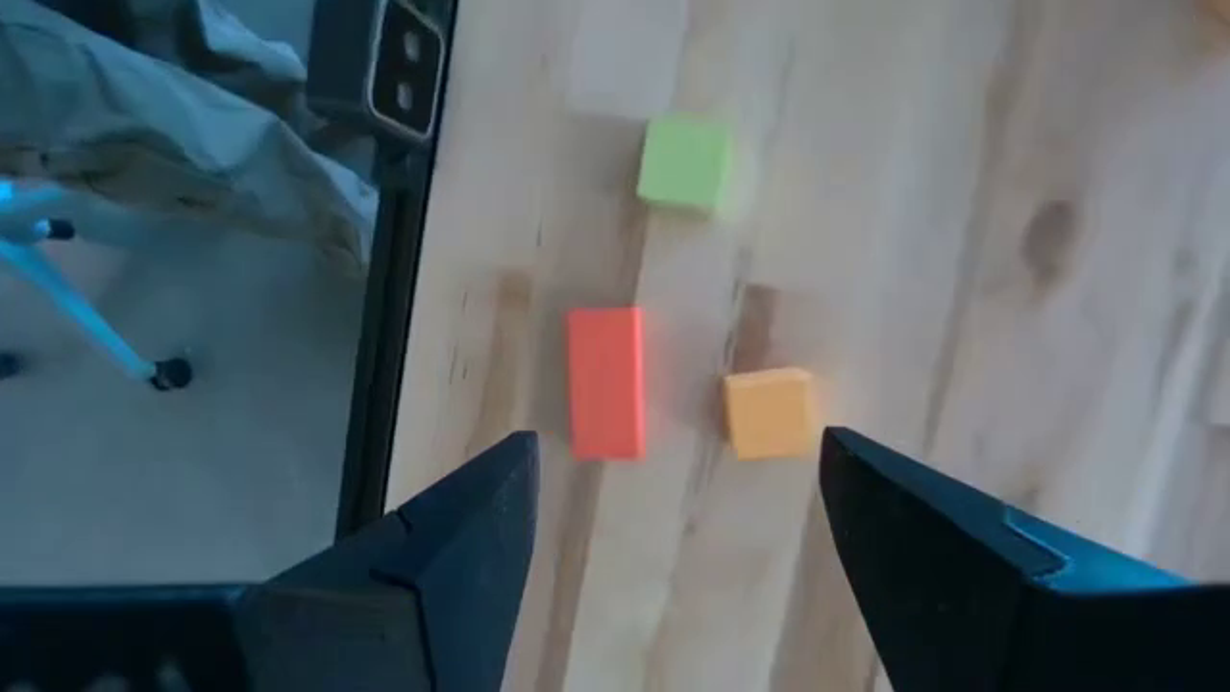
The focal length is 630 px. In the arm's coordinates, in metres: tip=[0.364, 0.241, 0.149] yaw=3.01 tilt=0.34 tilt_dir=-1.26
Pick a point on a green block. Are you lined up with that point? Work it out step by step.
Green block: at (685, 158)
Where the gripper would land: (707, 373)
Error right in the image ≈ -0.008 m
Error up in the image ≈ 0.081 m
Image right, in the arm's axes = (cos(yaw), sin(yaw)) = (cos(3.01), sin(3.01)) = (-0.991, 0.131)
Image up, in the arm's axes = (-sin(yaw), cos(yaw)) = (-0.131, -0.991)
Move = error right × image right + error up × image up = -0.008 × (-0.991, 0.131) + 0.081 × (-0.131, -0.991) = (-0.003, -0.081) m
Goal = tip + move = (0.364, 0.241) + (-0.003, -0.081) = (0.361, 0.160) m
Distance to move = √((-0.003)² + (-0.081)²) = 0.081 m
Lined up (within 0.02 m)? 0.081 ≥ 0.02, so no
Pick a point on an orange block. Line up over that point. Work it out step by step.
Orange block: at (771, 412)
Where the gripper would land: (707, 373)
Error right in the image ≈ 0.024 m
Error up in the image ≈ -0.012 m
Image right, in the arm's axes = (cos(yaw), sin(yaw)) = (cos(3.01), sin(3.01)) = (-0.991, 0.131)
Image up, in the arm's axes = (-sin(yaw), cos(yaw)) = (-0.131, -0.991)
Move = error right × image right + error up × image up = 0.024 × (-0.991, 0.131) + (-0.012) × (-0.131, -0.991) = (-0.022, 0.015) m
Goal = tip + move = (0.364, 0.241) + (-0.022, 0.015) = (0.342, 0.256) m
Distance to move = √((-0.022)² + 0.015²) = 0.027 m
Already lined up (within 0.02 m)? 0.027 ≥ 0.02, so no
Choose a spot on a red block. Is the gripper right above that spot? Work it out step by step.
Red block: at (606, 381)
Where the gripper would land: (707, 373)
Error right in the image ≈ -0.040 m
Error up in the image ≈ -0.002 m
Image right, in the arm's axes = (cos(yaw), sin(yaw)) = (cos(3.01), sin(3.01)) = (-0.991, 0.131)
Image up, in the arm's axes = (-sin(yaw), cos(yaw)) = (-0.131, -0.991)
Move = error right × image right + error up × image up = -0.040 × (-0.991, 0.131) + (-0.002) × (-0.131, -0.991) = (0.040, -0.003) m
Goal = tip + move = (0.364, 0.241) + (0.040, -0.003) = (0.404, 0.238) m
Distance to move = √(0.040² + (-0.003)²) = 0.040 m
Lined up (within 0.02 m)? 0.040 ≥ 0.02, so no
